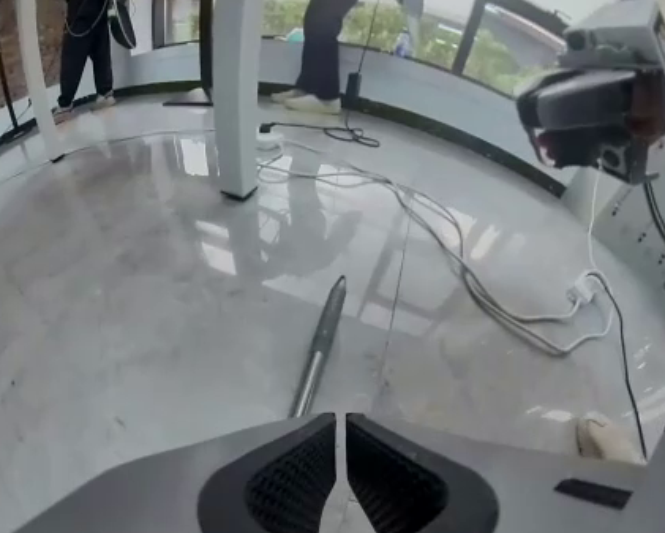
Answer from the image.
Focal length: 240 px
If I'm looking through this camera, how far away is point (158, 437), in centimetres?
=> 14.5 cm
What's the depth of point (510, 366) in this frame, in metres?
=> 0.256 m
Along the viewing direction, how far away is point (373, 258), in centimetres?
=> 35.9 cm
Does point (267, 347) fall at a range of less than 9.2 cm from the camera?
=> No
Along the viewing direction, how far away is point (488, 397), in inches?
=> 8.7 in
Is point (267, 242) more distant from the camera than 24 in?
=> No
